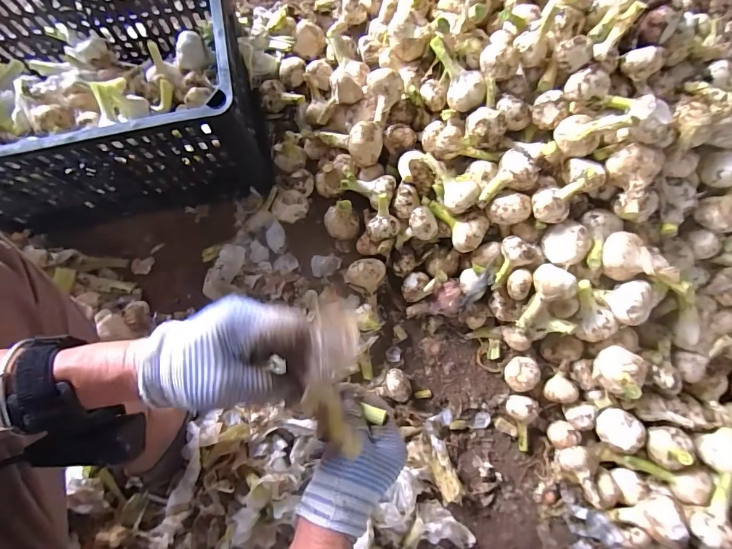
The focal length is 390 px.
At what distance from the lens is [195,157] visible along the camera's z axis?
548mm

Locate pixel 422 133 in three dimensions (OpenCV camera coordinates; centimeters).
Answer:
(9.2, -22.7, 62.8)

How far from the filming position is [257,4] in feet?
2.492

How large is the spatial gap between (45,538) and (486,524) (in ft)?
1.742

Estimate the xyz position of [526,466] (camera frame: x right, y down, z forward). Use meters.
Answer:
(0.245, 0.294, 0.595)

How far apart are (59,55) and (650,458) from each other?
110.6 cm

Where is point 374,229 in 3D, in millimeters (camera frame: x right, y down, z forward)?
(13, -70, 598)

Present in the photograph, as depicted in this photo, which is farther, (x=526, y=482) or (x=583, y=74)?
(x=526, y=482)

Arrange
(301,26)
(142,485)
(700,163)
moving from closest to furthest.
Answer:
(142,485) → (700,163) → (301,26)

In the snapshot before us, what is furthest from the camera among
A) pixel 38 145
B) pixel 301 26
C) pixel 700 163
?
pixel 301 26

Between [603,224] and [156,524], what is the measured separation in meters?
0.730

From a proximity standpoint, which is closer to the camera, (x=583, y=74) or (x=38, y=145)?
(x=38, y=145)

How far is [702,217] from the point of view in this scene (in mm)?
552

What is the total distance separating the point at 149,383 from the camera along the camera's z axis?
0.807 ft

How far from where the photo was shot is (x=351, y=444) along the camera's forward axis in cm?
27.7

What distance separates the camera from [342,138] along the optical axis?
637 millimetres

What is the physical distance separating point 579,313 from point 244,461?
1.694 feet

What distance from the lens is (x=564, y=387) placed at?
1.890 feet

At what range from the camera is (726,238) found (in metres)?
0.547

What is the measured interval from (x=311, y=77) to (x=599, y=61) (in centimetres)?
44.1

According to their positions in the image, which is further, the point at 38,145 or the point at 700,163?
the point at 700,163

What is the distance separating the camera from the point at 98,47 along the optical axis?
1.971 feet

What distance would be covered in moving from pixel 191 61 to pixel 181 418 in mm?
552
